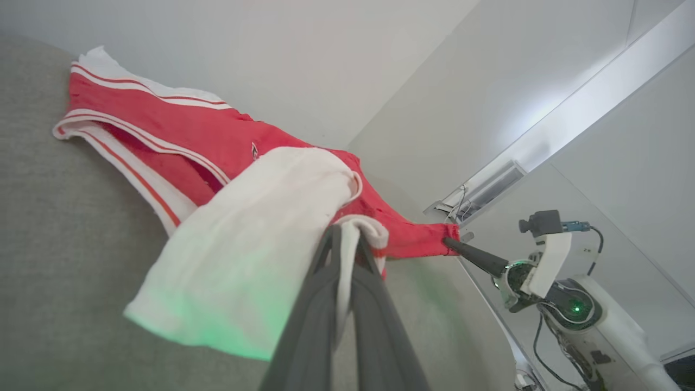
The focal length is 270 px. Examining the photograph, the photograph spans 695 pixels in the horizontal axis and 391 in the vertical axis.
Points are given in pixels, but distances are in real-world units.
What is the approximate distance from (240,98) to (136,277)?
17.96 inches

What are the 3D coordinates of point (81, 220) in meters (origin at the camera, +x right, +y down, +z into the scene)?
(-0.150, 0.020, 0.143)

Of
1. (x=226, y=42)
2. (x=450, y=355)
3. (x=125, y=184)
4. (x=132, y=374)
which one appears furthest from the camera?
(x=226, y=42)

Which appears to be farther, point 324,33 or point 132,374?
point 324,33

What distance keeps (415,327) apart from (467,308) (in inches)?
7.15

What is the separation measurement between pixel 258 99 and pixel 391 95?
336 millimetres

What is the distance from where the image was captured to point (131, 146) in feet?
0.592

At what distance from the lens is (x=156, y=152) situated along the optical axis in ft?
0.618

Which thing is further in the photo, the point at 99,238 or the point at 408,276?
the point at 408,276

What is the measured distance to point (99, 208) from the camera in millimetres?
154

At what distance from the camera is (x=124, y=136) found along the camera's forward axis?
18.2 cm

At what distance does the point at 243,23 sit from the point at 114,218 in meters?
0.402

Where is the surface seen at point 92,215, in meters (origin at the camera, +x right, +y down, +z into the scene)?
(-0.148, 0.018, 0.149)

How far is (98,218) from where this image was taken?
0.491ft

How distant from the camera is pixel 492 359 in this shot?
0.375 meters

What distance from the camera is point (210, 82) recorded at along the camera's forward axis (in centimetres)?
47.8

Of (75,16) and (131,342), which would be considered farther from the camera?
(75,16)

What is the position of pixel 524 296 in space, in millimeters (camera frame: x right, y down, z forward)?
(224, 141, 323)

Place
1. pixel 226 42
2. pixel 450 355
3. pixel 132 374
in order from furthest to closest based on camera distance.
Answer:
pixel 226 42
pixel 450 355
pixel 132 374

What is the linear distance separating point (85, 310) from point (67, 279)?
19 millimetres

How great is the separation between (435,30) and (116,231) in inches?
26.83

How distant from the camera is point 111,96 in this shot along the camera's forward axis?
205 mm

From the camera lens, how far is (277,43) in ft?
1.578
